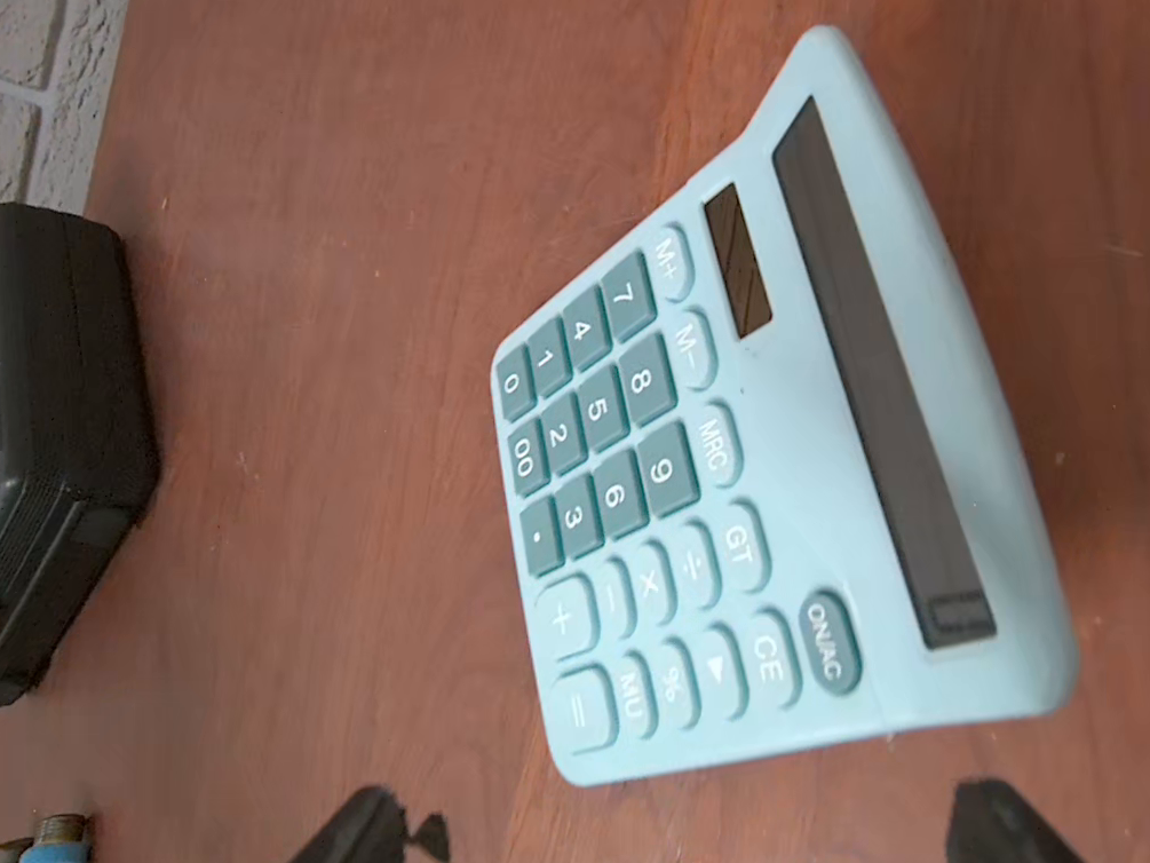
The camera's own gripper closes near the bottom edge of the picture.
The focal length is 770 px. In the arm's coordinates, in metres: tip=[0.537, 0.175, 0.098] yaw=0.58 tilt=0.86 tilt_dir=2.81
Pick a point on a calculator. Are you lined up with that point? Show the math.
Calculator: pixel (786, 569)
Where the gripper would land if lowered straight down: (858, 744)
Gap right in the picture: about -0.013 m
Gap up in the picture: about 0.029 m
Picture right, in the arm's axes = (cos(yaw), sin(yaw)) = (cos(0.58), sin(0.58)) = (0.836, 0.548)
Picture up, in the arm's axes = (-sin(yaw), cos(yaw)) = (-0.548, 0.836)
Move = gap right * picture right + gap up * picture up = -0.013 * (0.836, 0.548) + 0.029 * (-0.548, 0.836) = (-0.027, 0.017) m
Target = tip + move = (0.537, 0.175) + (-0.027, 0.017) = (0.510, 0.192) m
Length of the move = sqrt((-0.027)^2 + 0.017^2) = 0.032 m
Lined up (within 0.02 m)? 0.032 >= 0.02, so no
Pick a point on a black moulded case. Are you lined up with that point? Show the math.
Black moulded case: pixel (24, 450)
Where the gripper would land if lowered straight down: (858, 744)
Gap right in the picture: about -0.407 m
Gap up in the picture: about 0.068 m
Picture right, in the arm's axes = (cos(yaw), sin(yaw)) = (cos(0.58), sin(0.58)) = (0.836, 0.548)
Picture up, in the arm's axes = (-sin(yaw), cos(yaw)) = (-0.548, 0.836)
Move = gap right * picture right + gap up * picture up = -0.407 * (0.836, 0.548) + 0.068 * (-0.548, 0.836) = (-0.378, -0.166) m
Target = tip + move = (0.537, 0.175) + (-0.378, -0.166) = (0.159, 0.009) m
Length of the move = sqrt((-0.378)^2 + (-0.166)^2) = 0.413 m
Lined up (within 0.02 m)? 0.413 >= 0.02, so no
